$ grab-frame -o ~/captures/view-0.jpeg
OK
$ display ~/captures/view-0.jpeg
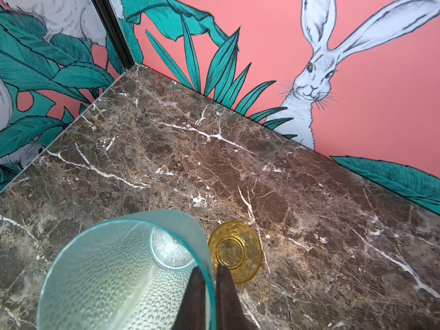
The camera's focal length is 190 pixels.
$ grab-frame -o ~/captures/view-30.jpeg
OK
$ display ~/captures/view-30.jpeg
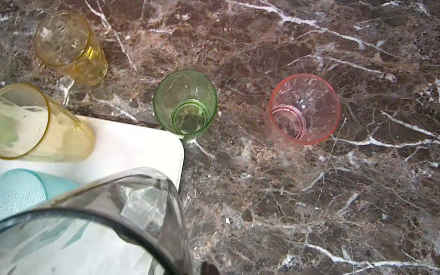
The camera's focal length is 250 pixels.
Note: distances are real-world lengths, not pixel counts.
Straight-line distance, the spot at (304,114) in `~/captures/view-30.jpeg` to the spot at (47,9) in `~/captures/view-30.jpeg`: 49.4 cm.
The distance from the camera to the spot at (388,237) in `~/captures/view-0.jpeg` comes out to 38.7 cm.
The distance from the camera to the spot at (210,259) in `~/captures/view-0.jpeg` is 9.3 cm.
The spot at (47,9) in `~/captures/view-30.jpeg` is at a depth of 43.1 cm.
